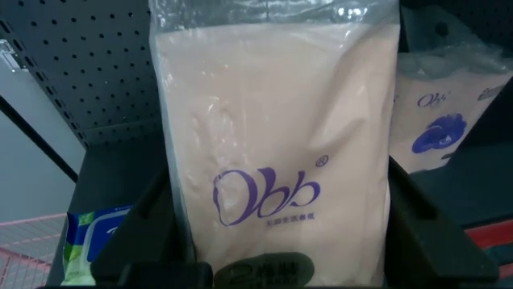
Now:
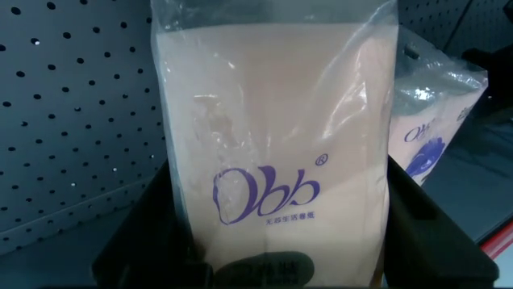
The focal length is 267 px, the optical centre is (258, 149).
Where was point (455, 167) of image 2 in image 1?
[486, 158]
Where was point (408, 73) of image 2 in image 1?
[431, 48]
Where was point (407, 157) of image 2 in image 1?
[421, 123]
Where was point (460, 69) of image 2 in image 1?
[492, 53]
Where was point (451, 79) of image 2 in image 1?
[476, 59]
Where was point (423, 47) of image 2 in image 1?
[456, 28]
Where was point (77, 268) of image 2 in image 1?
[152, 163]
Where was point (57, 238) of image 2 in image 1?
[141, 142]
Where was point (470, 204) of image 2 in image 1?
[488, 191]
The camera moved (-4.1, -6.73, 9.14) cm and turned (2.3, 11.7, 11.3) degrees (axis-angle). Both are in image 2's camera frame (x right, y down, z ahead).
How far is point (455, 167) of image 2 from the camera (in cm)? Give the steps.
In image 1: (486, 158)
Lens distortion: small
With the camera's turn undone = (486, 158) rotated by (-2.3, -11.7, -11.3) degrees = (404, 133)
Parallax in x = 404 - 455 = -51 px
Pixels from centre = 404 - 258 = 146 px
Depth = (focal length * move right - pixels from centre * move ahead) / parallax = (267 * (-4.1) - 146 * 9.14) / (-51) = (-1094.7 - 1334.44) / (-51) = -2429.14 / (-51) = 47.6 cm
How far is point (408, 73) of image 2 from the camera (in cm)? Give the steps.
In image 1: (431, 48)
Lens distortion: small
With the camera's turn undone = (431, 48) rotated by (-2.3, -11.7, -11.3) degrees = (341, 45)
Parallax in x = 341 - 408 = -67 px
Pixels from centre = 341 - 258 = 83 px
Depth = (focal length * move right - pixels from centre * move ahead) / parallax = (267 * (-4.1) - 83 * 9.14) / (-67) = (-1094.7 - 758.62) / (-67) = -1853.32 / (-67) = 27.7 cm
